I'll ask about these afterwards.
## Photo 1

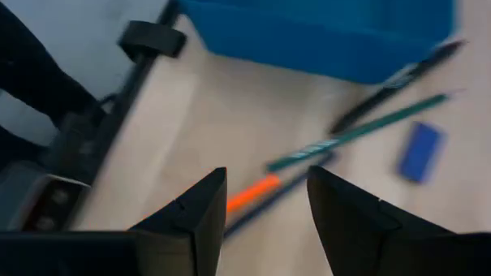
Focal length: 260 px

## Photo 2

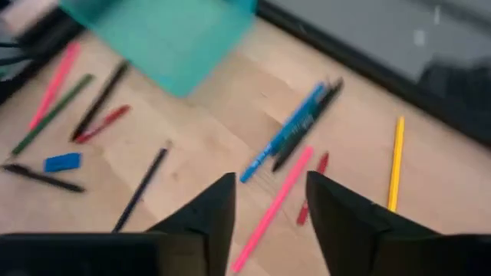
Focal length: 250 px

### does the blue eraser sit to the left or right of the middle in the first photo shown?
right

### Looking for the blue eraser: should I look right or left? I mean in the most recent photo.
left

